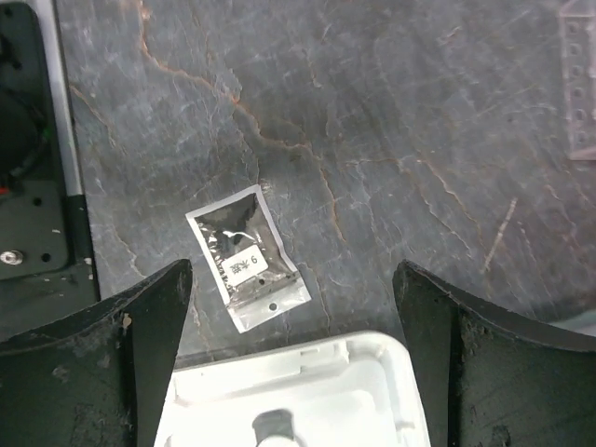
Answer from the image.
Determine the axial distance between the fingertips and the packet. Tell me briefly.
Approximately 58 mm.
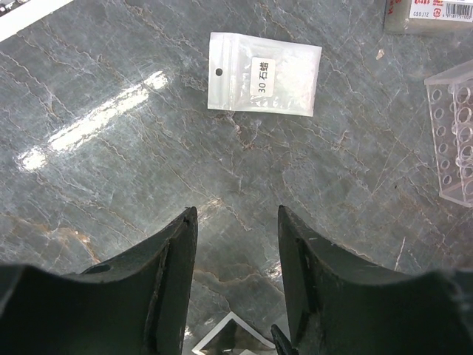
Determine the axial distance between the fingertips and the barcode label at <462, 14>. Tell me briefly.
Approximately 177 mm.
